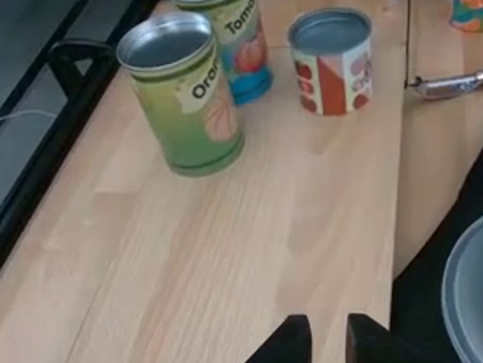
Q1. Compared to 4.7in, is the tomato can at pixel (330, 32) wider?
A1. no

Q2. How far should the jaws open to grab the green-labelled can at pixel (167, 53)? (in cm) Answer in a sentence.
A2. The estimated width of the green-labelled can at pixel (167, 53) is 6.2cm.

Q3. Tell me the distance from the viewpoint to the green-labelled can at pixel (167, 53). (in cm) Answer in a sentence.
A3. Relative to the camera, the green-labelled can at pixel (167, 53) sits at a depth of 36.5cm.

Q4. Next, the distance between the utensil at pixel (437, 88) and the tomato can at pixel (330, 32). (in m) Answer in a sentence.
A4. A string stretched from the utensil at pixel (437, 88) to the tomato can at pixel (330, 32) would measure 0.133m.

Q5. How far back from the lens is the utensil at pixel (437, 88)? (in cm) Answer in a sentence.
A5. The depth of the utensil at pixel (437, 88) is 47.4cm.

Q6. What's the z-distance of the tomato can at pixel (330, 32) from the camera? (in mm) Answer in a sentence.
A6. Looking through the camera, the tomato can at pixel (330, 32) is about 396mm away.

